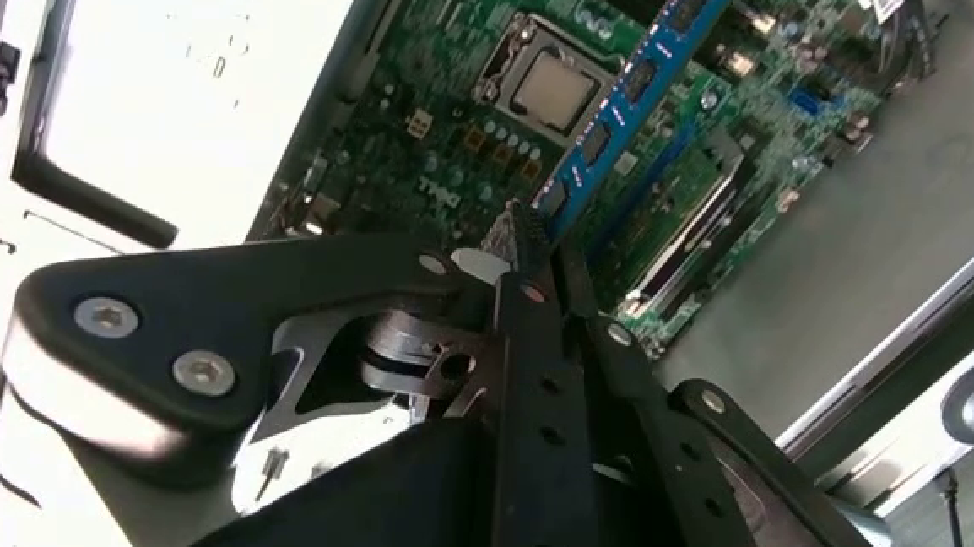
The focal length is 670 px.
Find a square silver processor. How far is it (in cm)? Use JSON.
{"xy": [541, 78], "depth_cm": 35.2}
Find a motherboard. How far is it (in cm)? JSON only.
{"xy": [502, 49], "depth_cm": 34.6}
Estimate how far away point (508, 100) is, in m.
0.36
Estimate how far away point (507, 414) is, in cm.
8.8
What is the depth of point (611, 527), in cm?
8.6
